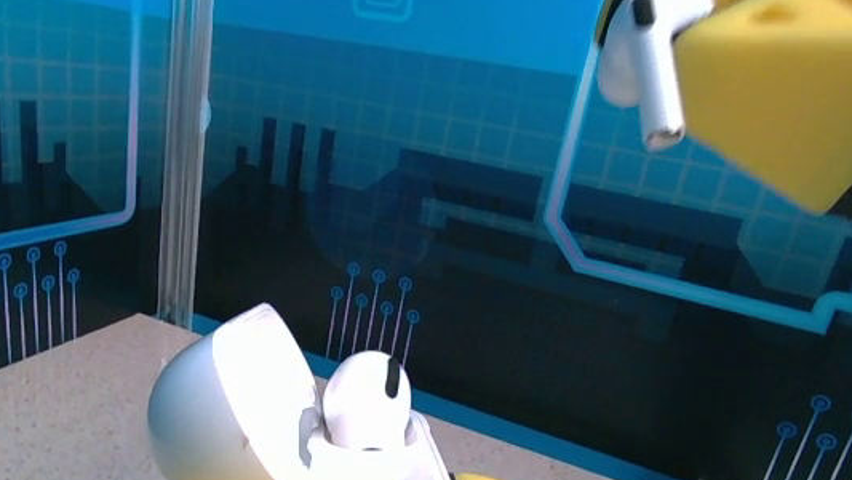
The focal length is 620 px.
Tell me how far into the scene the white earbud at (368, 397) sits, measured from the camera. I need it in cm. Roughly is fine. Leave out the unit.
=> 10
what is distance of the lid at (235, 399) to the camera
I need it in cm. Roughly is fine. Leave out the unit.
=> 8
